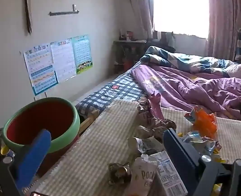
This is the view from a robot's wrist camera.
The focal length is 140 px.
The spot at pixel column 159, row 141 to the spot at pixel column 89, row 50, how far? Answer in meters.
2.15

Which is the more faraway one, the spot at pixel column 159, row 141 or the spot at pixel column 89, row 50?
spot at pixel column 89, row 50

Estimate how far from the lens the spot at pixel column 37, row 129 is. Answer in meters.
0.44

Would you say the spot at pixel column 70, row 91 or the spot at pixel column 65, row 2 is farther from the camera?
spot at pixel column 70, row 91

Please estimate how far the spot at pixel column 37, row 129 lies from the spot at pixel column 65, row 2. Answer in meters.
1.82

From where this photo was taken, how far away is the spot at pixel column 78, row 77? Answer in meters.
2.08

